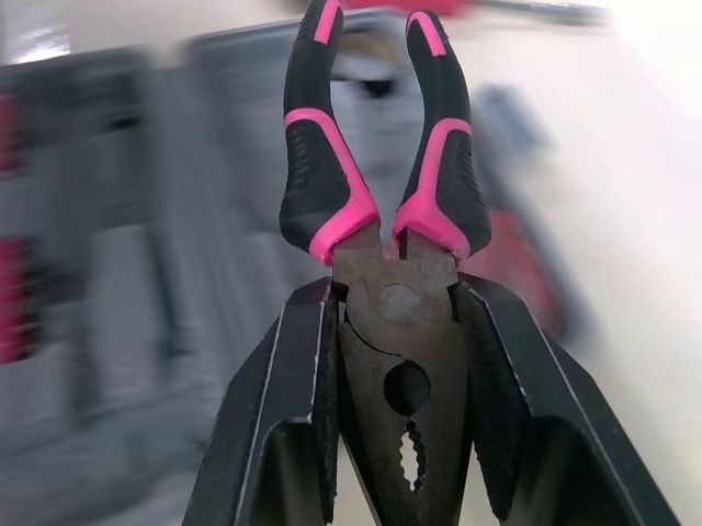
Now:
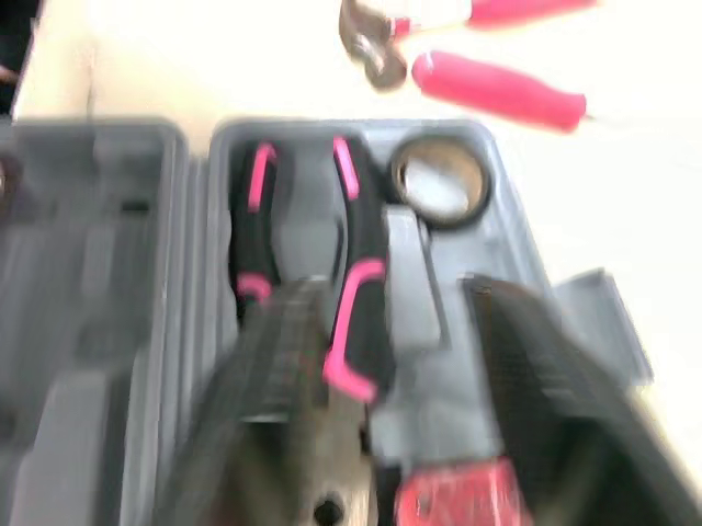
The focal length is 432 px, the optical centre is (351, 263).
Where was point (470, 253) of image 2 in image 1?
hidden
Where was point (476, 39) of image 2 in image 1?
out of view
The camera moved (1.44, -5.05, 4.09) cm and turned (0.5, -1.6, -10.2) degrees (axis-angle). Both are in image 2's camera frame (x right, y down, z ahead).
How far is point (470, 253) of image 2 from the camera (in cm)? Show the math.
In image 1: hidden, so can't triangulate
Depth ~ 16.4 cm
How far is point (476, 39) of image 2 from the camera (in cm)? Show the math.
In image 1: out of view, so can't triangulate
Depth ~ 24.2 cm
